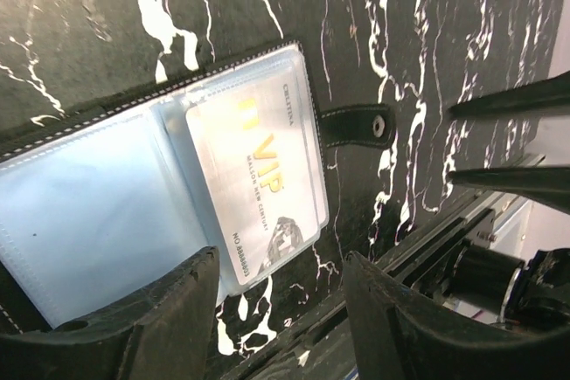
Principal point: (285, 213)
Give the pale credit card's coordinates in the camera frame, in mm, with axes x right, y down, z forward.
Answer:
-16, -36, 152
